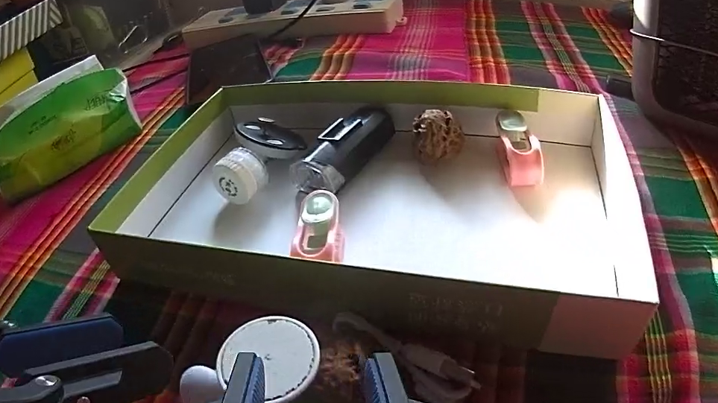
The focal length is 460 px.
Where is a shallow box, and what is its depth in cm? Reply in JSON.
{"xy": [447, 251], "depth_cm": 19.9}
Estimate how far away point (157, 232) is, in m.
0.247
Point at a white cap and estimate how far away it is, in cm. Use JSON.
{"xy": [240, 173], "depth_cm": 23.1}
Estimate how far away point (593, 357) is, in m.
0.145
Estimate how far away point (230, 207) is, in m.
0.251
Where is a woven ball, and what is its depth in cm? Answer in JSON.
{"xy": [439, 136], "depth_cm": 22.5}
